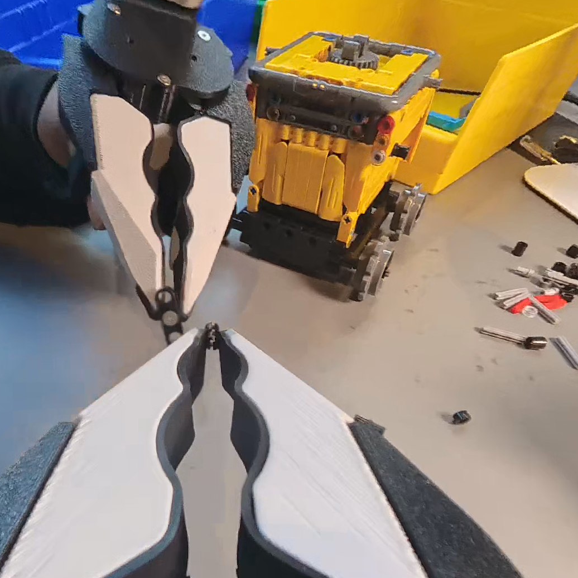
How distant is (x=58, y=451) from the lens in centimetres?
7.6

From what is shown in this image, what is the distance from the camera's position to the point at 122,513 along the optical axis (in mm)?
65

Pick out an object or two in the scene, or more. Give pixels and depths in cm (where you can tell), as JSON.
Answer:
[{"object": "yellow bin", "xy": [495, 34], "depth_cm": 60.9}, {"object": "tiny black pin", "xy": [211, 335]}, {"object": "yellow toy truck", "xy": [333, 155], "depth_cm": 27.7}]

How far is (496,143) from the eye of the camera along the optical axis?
48.2 cm

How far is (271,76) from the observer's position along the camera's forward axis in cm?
26.8

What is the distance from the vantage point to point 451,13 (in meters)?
0.63

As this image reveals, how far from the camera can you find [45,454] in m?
0.07

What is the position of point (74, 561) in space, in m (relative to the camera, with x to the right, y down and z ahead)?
(-0.032, 0.040, 0.056)

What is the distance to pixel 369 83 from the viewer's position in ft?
0.88

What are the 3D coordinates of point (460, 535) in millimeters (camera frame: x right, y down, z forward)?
(27, 40, 70)

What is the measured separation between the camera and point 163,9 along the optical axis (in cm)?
24.6
